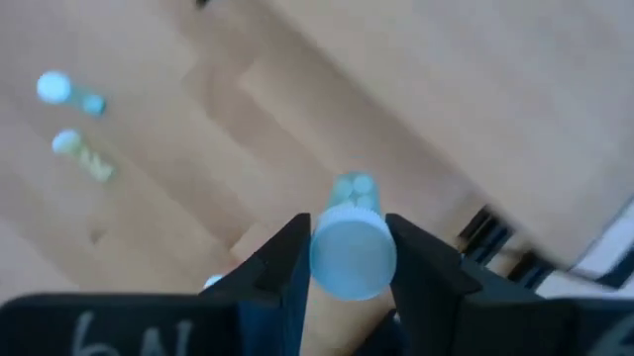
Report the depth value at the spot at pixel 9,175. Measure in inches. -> 14.0
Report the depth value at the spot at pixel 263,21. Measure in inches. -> 14.4
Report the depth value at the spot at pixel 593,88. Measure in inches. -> 8.4
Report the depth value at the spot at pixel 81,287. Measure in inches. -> 13.8
